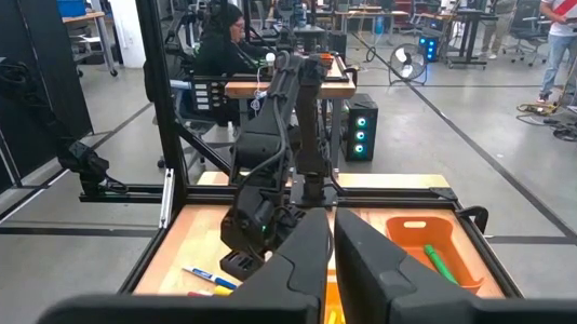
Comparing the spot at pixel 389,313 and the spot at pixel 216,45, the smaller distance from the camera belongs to the spot at pixel 389,313.
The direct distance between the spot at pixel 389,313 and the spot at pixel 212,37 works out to 2.21 m.
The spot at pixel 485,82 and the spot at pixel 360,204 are 4.84 m apart.
